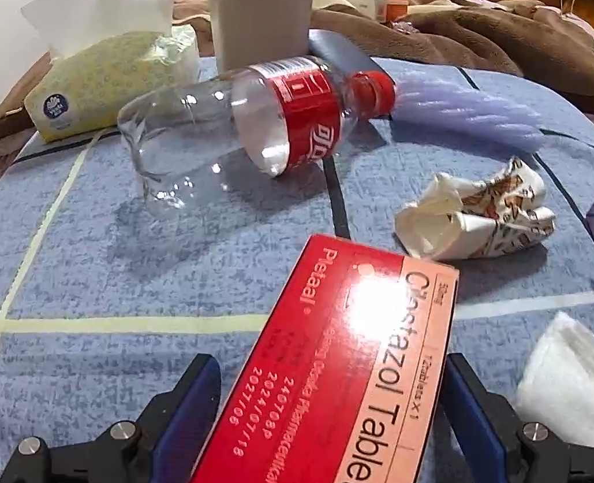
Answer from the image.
Identify whichever of the red tablet box seen at x=326, y=411 and point x=421, y=7 lies farther from the camera. If something is missing from the image, reply "N/A".
Farther: point x=421, y=7

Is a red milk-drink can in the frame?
no

What's the distance from my viewpoint to point x=462, y=259?
Depth: 5.9 inches.

Work out how far point x=541, y=145 is from the camera's viewpoint.
Maybe 8.1 inches.

Find a crumpled wrapper and give the pixel. If something is missing from the image, reply "N/A".
x=475, y=217

What is the depth value of the tissue pack? If something is missing from the image, reply "N/A".
Its depth is about 8.3 inches.

